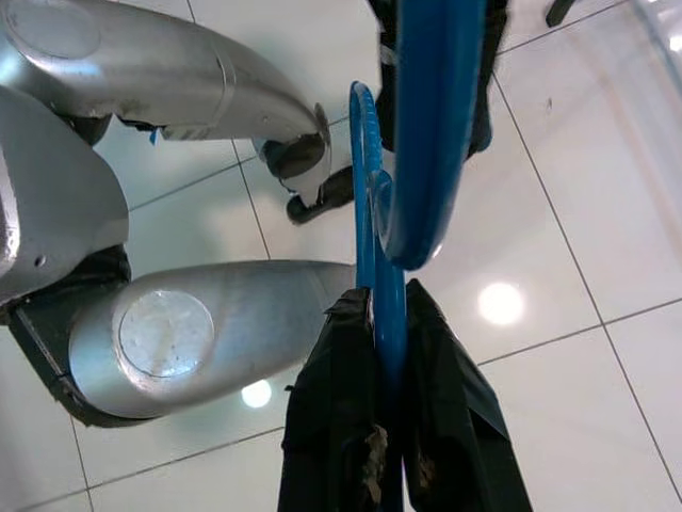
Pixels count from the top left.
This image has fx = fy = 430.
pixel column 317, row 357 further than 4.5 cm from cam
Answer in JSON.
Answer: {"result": true}
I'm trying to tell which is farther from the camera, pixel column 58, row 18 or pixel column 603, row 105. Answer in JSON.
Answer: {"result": "pixel column 603, row 105"}
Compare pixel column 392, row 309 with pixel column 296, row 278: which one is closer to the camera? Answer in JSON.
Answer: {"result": "pixel column 392, row 309"}
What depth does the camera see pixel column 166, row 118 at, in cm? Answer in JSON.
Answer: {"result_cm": 32.4}
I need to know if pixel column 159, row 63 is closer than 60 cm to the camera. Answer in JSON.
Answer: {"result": true}
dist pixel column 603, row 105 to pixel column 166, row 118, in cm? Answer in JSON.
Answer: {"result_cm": 72.0}
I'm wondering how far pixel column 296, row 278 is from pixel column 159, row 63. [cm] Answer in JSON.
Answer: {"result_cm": 17.5}
